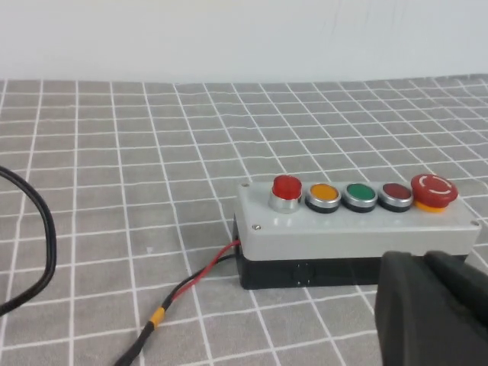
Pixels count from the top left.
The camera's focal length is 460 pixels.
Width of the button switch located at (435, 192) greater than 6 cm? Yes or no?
No
